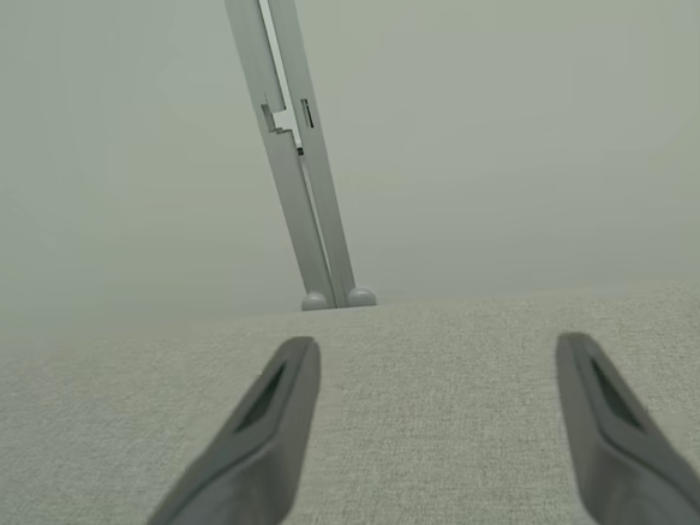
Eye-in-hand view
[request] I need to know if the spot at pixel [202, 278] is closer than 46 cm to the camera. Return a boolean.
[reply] false
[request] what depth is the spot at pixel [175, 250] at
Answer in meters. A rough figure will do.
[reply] 0.87 m
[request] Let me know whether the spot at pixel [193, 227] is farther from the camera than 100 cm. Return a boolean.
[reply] false
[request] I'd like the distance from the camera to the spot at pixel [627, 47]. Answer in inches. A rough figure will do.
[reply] 26 in
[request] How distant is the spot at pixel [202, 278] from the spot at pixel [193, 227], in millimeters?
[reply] 76 mm
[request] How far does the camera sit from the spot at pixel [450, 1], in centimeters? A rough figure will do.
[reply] 68 cm
